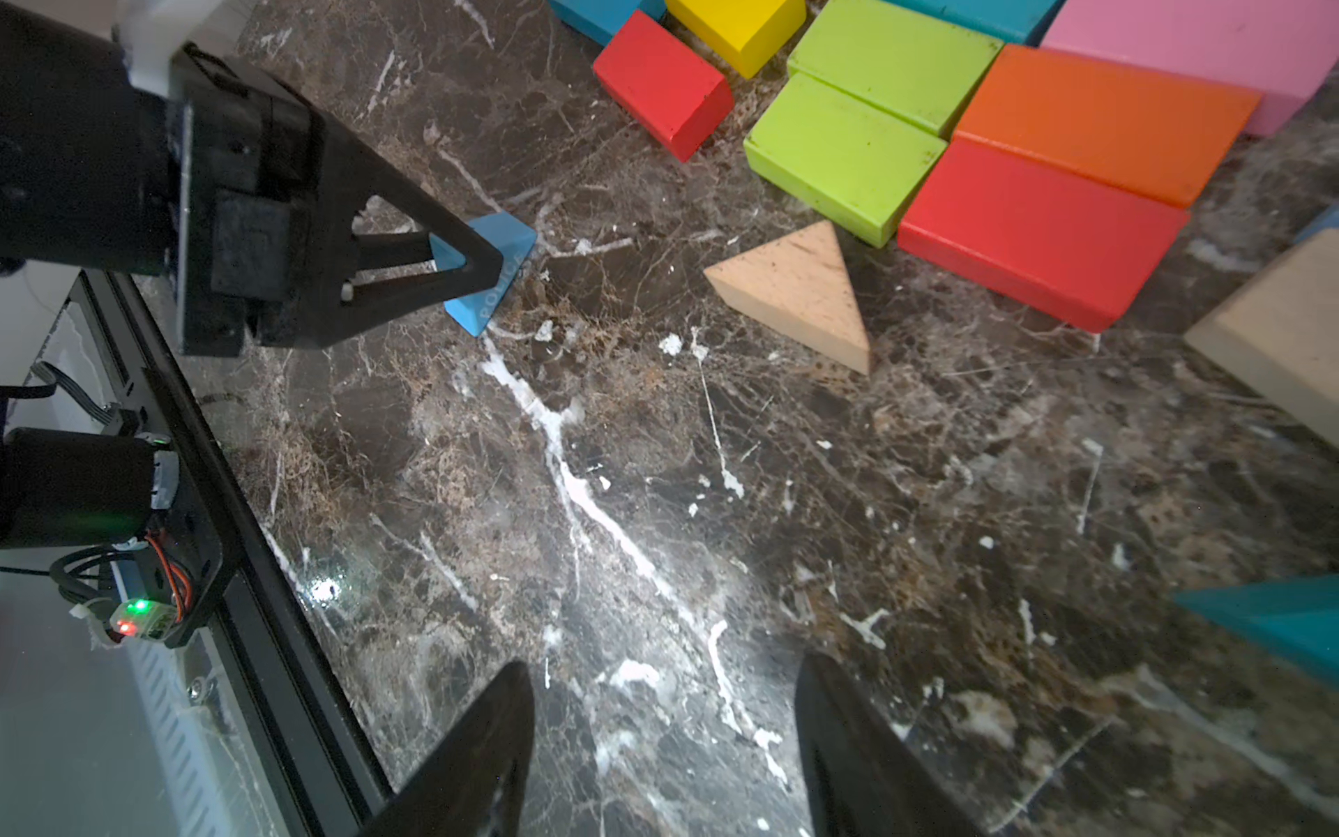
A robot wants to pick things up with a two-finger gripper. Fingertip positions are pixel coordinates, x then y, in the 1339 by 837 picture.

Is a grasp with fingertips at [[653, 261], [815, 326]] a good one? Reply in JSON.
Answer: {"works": false, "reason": "finger_hits_object"}

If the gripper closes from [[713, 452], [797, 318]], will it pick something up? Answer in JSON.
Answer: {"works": false, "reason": "finger_hits_object"}

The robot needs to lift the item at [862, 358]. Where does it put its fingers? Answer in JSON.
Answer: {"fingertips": [[772, 368], [849, 226]]}

